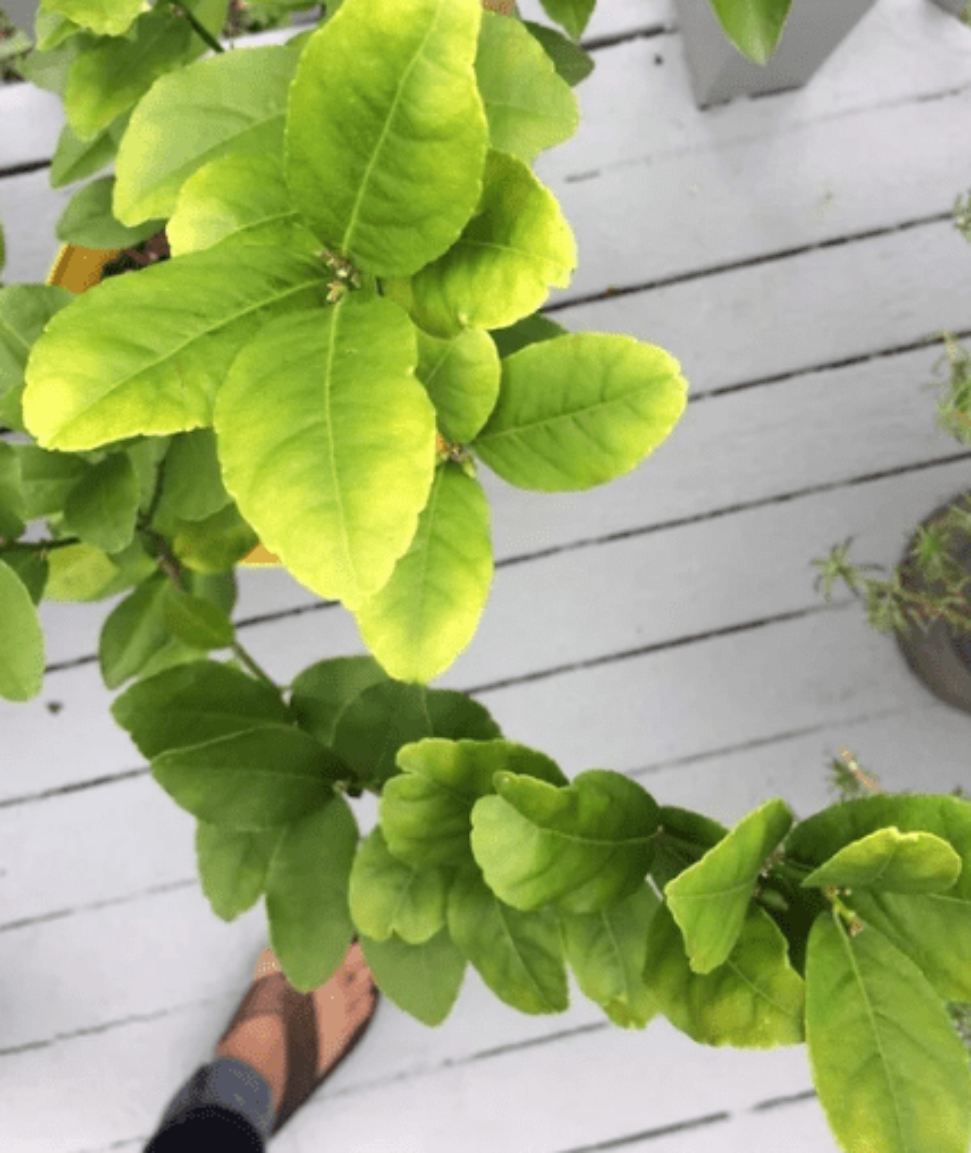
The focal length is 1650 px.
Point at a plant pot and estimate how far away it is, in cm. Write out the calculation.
Location: (85, 278)
Edges: (73, 246), (266, 564)
Apparent span = sqrt((266 - 73)**2 + (564 - 246)**2) = 372 px
True span ~ 28.3 cm
Distance from the camera = focal length * true span / apparent span = 1650 * 28.3 / 372 = 125.5 cm
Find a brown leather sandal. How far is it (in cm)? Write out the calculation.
Location: (296, 1036)
Edges: (277, 972), (311, 1092)
Apparent span = sqrt((311 - 277)**2 + (1092 - 972)**2) = 125 px
True span ~ 12.1 cm
Distance from the camera = focal length * true span / apparent span = 1650 * 12.1 / 125 = 159.7 cm
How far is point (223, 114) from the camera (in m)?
0.955
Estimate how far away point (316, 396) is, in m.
0.833
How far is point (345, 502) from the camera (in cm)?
81.4
